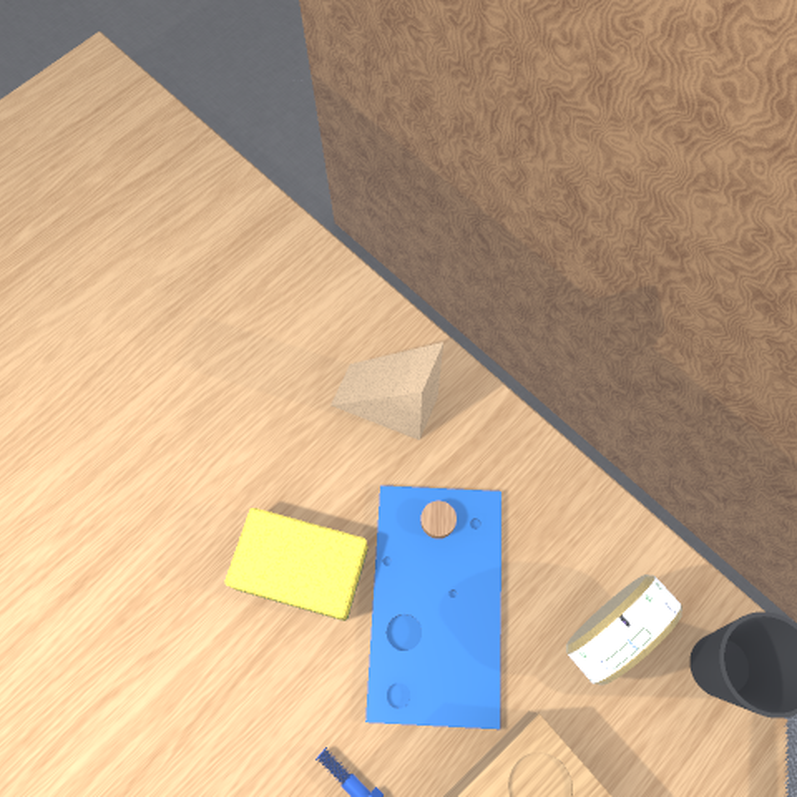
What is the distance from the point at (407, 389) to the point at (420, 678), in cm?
21.7

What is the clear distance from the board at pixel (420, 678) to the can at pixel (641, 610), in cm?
5.0

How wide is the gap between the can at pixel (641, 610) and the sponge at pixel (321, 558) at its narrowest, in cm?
16.2

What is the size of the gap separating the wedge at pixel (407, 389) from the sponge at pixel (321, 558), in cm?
9.8

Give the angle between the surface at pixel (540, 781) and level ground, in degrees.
0

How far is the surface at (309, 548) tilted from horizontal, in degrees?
0

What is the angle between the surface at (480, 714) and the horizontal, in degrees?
0

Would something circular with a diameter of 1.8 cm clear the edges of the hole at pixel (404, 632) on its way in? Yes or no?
Yes.

